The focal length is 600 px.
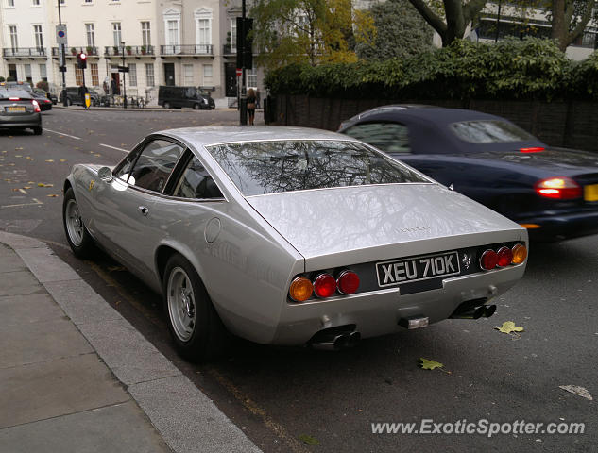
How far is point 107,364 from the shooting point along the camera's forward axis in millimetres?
3510

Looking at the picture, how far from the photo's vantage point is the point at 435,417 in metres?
3.18

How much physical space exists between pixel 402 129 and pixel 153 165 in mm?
3363

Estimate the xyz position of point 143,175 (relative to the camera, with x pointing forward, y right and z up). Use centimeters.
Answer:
(465, -122, 40)

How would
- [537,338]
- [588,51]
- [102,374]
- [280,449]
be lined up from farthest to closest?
[588,51], [537,338], [102,374], [280,449]

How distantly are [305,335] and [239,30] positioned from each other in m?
18.4

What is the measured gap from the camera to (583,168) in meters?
5.52

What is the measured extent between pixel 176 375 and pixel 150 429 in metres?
0.58

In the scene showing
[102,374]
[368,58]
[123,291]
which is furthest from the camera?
[368,58]

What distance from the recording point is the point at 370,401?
11.0 feet

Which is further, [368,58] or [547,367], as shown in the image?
[368,58]

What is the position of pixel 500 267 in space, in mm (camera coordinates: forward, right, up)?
(3584, 1209, -247)

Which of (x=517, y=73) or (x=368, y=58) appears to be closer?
(x=517, y=73)

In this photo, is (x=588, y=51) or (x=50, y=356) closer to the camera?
(x=50, y=356)

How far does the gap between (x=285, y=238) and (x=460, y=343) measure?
71.9 inches

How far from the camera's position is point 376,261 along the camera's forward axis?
311 cm

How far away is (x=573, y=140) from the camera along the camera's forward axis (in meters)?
13.4

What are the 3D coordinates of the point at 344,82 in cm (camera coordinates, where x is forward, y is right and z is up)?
(1877, 143, 453)

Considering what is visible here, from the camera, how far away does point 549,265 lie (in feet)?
19.9

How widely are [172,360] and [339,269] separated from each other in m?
1.46

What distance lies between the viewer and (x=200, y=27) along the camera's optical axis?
200 ft

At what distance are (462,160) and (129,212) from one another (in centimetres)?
340

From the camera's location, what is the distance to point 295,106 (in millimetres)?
23250
